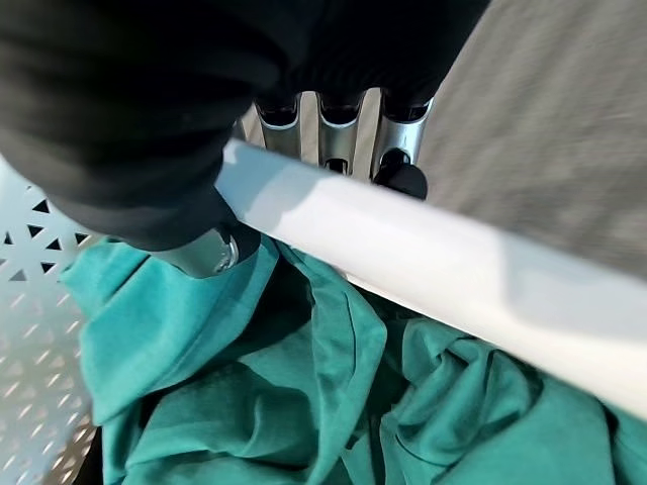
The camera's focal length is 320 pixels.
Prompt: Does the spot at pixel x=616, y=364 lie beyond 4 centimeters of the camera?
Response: yep

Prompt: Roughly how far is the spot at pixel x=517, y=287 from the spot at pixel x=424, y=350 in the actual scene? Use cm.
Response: 4.9 centimeters

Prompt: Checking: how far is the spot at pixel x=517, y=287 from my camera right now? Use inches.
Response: 2.9 inches

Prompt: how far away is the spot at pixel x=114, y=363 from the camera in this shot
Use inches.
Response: 4.5 inches

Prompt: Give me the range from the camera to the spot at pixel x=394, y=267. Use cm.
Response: 8.5 centimeters

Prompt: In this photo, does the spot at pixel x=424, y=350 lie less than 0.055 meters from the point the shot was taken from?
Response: nope

